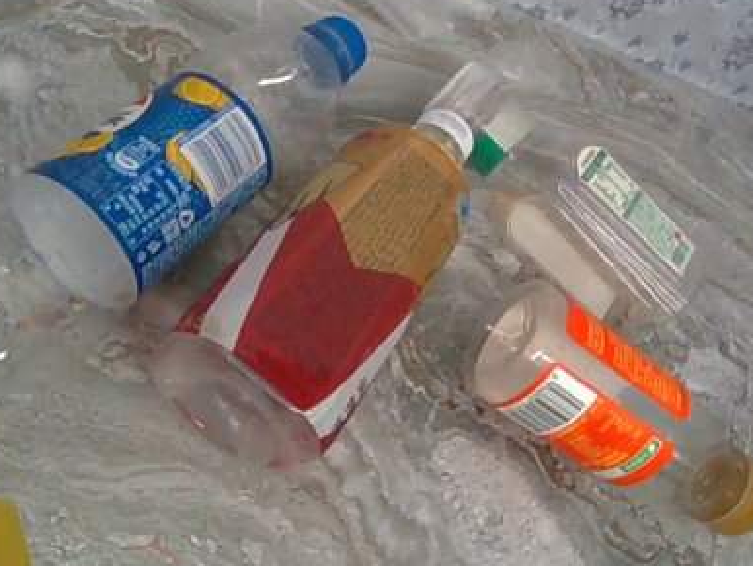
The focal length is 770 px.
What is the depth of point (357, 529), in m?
0.301
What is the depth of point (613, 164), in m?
0.387
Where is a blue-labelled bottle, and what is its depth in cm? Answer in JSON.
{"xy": [80, 233], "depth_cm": 23.7}
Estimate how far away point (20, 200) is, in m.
0.236
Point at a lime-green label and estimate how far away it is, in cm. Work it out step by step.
Location: (601, 174)
Edges: (581, 154), (687, 260)
Span in pixels = √((687 - 581)² + (260 - 154)²) = 150 px
Physical span ≈ 7.5 cm
Distance = focal length × physical span / span in pixels = 770 × 7.5 / 150 = 38.5 cm
